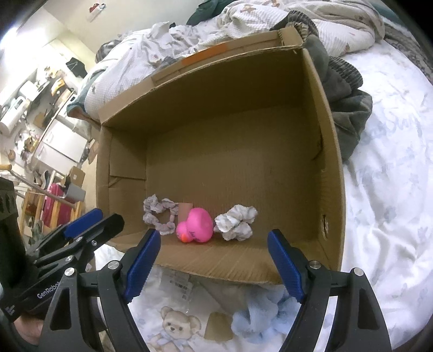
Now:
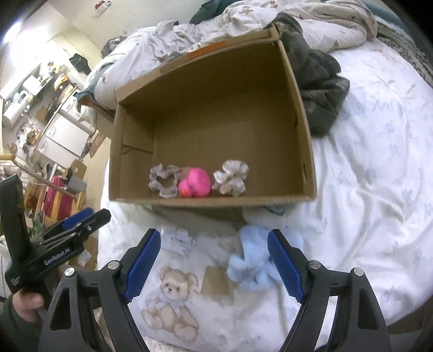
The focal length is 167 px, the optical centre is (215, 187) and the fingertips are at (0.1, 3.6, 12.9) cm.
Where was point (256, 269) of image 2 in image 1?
[262, 330]
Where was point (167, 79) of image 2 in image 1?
[159, 92]
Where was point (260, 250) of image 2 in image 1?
[267, 314]
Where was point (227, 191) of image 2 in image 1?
[231, 238]
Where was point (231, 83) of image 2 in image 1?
[236, 99]
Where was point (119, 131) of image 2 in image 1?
[105, 159]
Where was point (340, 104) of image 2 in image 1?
[363, 127]
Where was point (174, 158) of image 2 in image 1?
[170, 188]
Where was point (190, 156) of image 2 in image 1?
[189, 188]
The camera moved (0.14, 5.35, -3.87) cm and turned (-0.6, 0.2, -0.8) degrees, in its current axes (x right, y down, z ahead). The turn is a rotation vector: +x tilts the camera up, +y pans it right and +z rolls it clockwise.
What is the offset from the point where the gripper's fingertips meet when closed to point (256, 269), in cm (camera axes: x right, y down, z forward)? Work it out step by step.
In image 1: (262, 330)
Lens distortion: too large to triangulate
Estimated depth ≈ 15.4 cm
Right of the camera ≈ 4.3 cm
Down from the camera ≈ 8.4 cm
Offset = (right, down, depth) - fingertips = (4.3, 8.4, 15.4) - (0.1, 3.6, 12.9) = (4.2, 4.8, 2.5) cm
Is that point where the fingertips would close? no
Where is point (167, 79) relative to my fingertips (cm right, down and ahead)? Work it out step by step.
In image 1: (159, 92)
Lens distortion: too large to triangulate
Estimated depth ≈ 20.4 cm
Right of the camera ≈ -7.2 cm
Down from the camera ≈ -16.2 cm
Offset = (right, down, depth) - fingertips = (-7.2, -16.2, 20.4) - (0.1, 3.6, 12.9) = (-7.3, -19.8, 7.5) cm
Is that point where the fingertips would close? no
